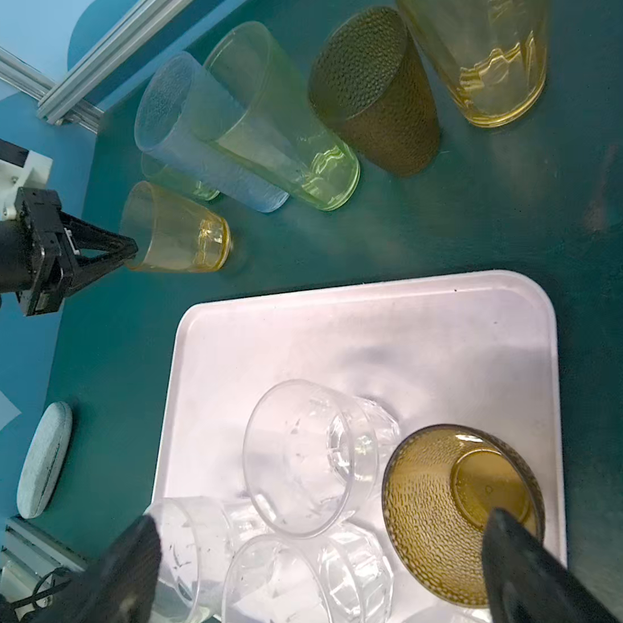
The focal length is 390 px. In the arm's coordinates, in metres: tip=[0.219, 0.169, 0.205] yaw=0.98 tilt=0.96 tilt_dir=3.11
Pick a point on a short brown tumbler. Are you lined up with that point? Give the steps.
Short brown tumbler: at (372, 101)
Going straight down, the gripper lands at: (489, 476)
Offset right in the image: about -0.022 m
Offset up in the image: about 0.212 m
Image right, in the arm's axes = (cos(yaw), sin(yaw)) = (cos(0.98), sin(0.98)) = (0.557, 0.830)
Image up, in the arm's axes = (-sin(yaw), cos(yaw)) = (-0.830, 0.557)
Move = offset right * image right + offset up * image up = -0.022 * (0.557, 0.830) + 0.212 * (-0.830, 0.557) = (-0.188, 0.100) m
Target = tip + move = (0.219, 0.169) + (-0.188, 0.100) = (0.031, 0.269) m
Distance to move = sqrt((-0.188)^2 + 0.100^2) = 0.213 m
Lined up (within 0.02 m)? 0.213 >= 0.02, so no
